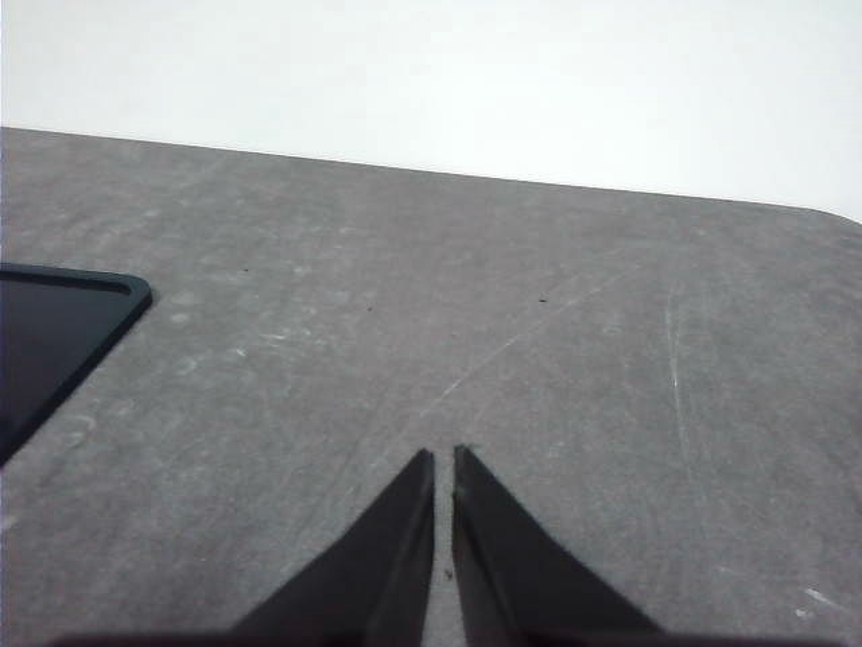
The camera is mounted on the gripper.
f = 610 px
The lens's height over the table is 0.217 m.
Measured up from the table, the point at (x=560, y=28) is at 0.163 m.
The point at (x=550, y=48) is 0.143 m above the table.
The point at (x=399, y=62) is 0.115 m above the table.
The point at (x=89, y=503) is 0.000 m above the table.
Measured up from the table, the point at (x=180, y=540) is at 0.000 m.
